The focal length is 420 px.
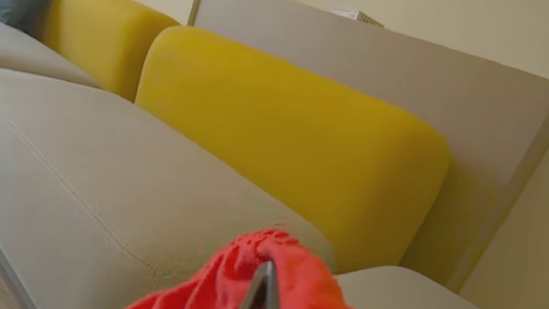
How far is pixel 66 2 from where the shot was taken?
1903 mm

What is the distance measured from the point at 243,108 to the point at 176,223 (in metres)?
0.559

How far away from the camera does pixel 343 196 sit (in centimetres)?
93.8

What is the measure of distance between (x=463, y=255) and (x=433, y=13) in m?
0.970

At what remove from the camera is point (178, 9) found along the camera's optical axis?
197.9 centimetres

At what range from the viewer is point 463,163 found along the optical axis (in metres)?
1.130

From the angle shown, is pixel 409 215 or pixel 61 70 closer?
pixel 409 215

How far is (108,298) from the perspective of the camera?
0.573 metres

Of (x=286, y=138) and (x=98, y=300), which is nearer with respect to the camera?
(x=98, y=300)

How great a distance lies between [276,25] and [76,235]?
3.866 ft

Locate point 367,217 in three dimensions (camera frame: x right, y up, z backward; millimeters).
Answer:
(207, -140, -913)

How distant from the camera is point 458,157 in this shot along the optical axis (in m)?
1.137

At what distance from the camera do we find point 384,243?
0.968 meters

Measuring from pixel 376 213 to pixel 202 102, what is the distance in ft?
2.118

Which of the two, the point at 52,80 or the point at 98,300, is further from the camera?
the point at 52,80

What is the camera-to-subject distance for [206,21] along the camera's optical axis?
187.0cm

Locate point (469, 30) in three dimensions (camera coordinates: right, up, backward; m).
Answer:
(0.703, 0.442, -1.548)

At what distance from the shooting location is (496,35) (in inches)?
58.43

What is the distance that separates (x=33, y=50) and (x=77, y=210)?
1.200 metres

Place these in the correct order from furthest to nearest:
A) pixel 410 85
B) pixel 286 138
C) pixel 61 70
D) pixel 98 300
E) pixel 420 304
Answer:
pixel 61 70 → pixel 410 85 → pixel 286 138 → pixel 420 304 → pixel 98 300

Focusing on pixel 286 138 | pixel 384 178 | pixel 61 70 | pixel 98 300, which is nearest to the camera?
pixel 98 300

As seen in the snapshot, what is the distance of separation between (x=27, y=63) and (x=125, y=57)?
321 millimetres

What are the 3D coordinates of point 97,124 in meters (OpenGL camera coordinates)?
(-0.431, 0.072, -1.039)
